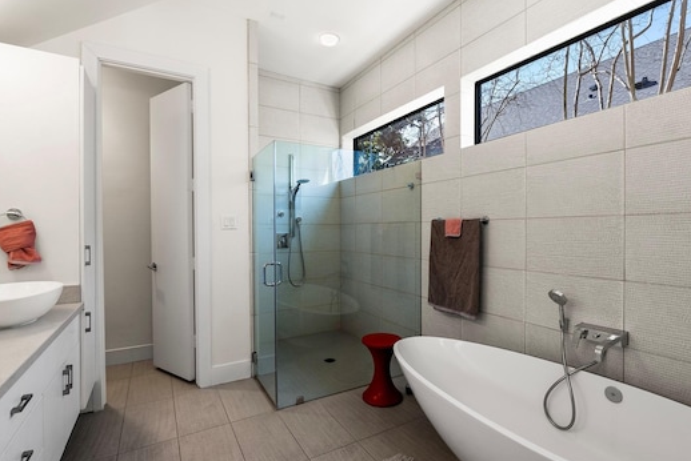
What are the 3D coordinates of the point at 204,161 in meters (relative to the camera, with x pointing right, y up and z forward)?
(-1.05, 0.51, 2.63)

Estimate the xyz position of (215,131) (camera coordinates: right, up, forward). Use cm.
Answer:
(-98, 75, 267)

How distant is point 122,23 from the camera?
2.43m

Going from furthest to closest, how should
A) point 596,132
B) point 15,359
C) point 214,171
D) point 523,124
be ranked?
point 214,171 > point 523,124 > point 596,132 > point 15,359

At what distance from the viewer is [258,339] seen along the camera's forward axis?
9.10 ft

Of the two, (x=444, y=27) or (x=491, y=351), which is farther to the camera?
(x=444, y=27)

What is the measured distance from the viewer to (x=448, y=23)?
242cm

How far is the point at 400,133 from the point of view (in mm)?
3323

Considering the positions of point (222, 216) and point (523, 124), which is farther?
point (222, 216)

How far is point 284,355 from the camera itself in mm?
2385

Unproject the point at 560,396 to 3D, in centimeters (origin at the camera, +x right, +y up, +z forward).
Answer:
(101, -78, 154)

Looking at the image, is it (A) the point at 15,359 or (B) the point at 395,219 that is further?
(B) the point at 395,219

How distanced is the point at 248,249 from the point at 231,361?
0.89 meters

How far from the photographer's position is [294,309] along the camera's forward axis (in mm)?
2458

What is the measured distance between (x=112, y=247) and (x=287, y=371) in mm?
2070

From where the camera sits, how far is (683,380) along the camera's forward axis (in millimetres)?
1304

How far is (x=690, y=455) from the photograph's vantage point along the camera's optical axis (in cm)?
114

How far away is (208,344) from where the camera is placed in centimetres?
264

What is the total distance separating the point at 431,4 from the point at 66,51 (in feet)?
8.03

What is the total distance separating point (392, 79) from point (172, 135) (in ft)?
6.24

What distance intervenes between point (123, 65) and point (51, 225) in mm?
1206

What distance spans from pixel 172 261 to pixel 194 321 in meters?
0.52

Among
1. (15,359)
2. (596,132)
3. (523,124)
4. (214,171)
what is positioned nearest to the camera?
(15,359)
